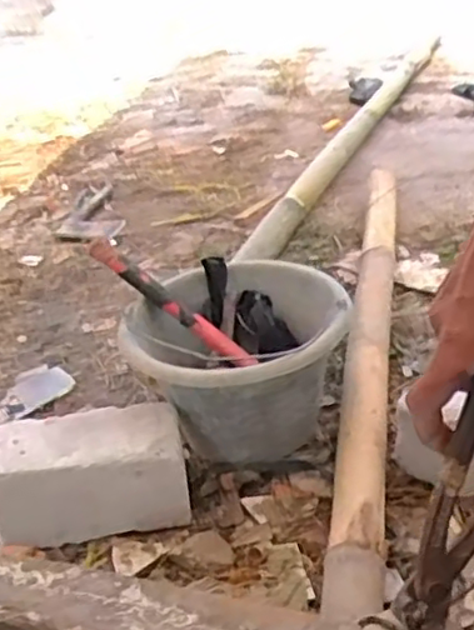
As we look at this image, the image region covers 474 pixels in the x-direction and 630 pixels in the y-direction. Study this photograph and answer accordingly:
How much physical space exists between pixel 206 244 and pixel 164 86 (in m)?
1.542

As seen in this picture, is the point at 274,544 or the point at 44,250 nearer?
the point at 274,544

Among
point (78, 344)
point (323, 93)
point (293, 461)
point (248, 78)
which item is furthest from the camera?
point (248, 78)

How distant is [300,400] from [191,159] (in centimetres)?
119.9

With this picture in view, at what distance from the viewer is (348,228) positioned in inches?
56.82

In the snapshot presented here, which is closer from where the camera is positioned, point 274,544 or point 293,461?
point 274,544

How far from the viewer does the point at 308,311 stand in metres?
0.966

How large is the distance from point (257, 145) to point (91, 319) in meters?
0.959

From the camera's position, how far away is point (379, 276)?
1141 millimetres

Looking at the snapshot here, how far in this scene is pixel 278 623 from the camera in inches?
18.89

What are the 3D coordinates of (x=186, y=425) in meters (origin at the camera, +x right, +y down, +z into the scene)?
(-0.058, 0.129, 0.902)

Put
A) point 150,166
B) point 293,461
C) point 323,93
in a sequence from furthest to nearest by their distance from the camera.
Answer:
1. point 323,93
2. point 150,166
3. point 293,461

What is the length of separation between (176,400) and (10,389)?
327 mm

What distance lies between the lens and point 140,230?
1545mm

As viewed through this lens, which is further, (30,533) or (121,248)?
(121,248)

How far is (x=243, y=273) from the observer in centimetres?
99.9

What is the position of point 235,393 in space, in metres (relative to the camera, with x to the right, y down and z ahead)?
(-0.001, 0.081, 0.802)

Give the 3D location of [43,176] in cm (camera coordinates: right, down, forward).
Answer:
(-48.8, -34.9, 198.5)

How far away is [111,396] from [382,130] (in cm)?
124.8

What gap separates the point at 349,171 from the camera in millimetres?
1733

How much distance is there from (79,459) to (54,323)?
486 millimetres

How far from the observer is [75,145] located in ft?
7.174

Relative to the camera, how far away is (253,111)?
2381mm
